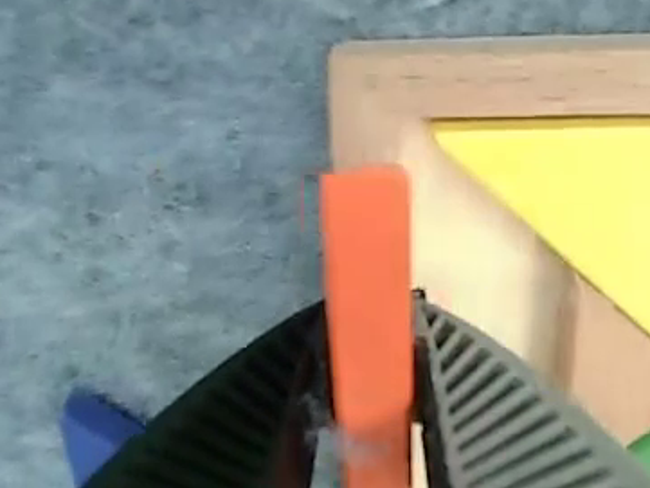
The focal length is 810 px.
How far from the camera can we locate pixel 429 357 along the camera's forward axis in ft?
0.372

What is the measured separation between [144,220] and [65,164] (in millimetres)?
16

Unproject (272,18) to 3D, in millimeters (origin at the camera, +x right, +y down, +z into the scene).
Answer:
(-8, -34, 123)

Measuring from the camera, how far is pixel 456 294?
141mm

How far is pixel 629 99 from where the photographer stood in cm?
11.4

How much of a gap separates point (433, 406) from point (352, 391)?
1.4 cm

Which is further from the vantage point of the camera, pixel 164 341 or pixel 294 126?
pixel 164 341

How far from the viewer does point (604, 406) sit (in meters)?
0.139

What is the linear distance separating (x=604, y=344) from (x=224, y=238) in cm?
6.7

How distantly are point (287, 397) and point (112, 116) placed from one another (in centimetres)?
5.6

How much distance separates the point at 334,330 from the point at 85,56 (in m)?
0.058

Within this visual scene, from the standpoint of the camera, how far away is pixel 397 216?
10.6 centimetres

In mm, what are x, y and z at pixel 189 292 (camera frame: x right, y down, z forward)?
(-24, 9, 149)

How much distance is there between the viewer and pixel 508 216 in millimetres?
132

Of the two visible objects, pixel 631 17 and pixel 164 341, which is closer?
pixel 631 17

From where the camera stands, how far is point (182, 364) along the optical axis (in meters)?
0.157

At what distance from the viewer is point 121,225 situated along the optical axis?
5.63 inches

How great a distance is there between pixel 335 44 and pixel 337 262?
1.41 inches

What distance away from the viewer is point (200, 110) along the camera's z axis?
131 millimetres

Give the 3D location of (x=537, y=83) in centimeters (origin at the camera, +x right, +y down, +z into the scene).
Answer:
(3.1, -2.3, 11.4)

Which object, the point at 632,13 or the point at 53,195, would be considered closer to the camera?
the point at 632,13
